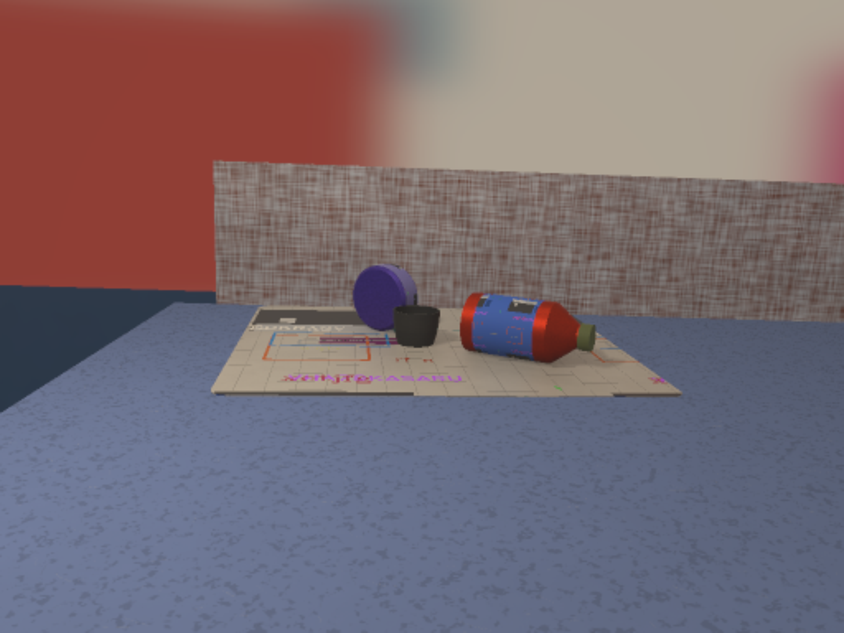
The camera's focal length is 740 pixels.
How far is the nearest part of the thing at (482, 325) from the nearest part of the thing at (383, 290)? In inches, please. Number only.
3.8

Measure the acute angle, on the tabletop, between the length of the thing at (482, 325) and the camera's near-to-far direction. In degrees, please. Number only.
63

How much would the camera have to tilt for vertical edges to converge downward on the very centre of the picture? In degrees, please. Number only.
78

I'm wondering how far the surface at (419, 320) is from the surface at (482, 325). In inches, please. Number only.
3.2

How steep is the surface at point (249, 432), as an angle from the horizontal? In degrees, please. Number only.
0

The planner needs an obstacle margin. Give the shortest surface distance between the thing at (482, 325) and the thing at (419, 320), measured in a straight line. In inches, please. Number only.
1.6

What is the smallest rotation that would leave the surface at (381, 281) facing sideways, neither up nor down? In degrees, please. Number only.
1

